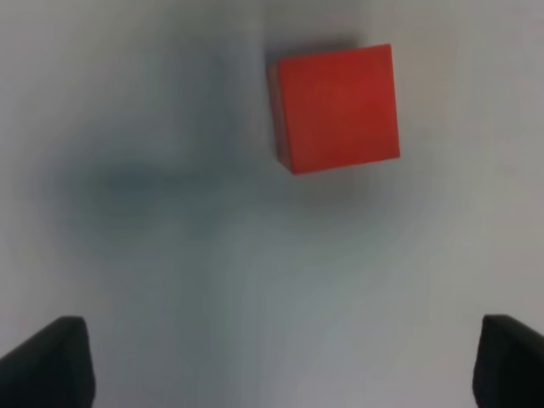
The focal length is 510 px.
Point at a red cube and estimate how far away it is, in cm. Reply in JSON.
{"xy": [339, 105], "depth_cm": 17.8}
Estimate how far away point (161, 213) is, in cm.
21.6
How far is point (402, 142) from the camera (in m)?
0.223
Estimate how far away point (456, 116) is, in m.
0.225
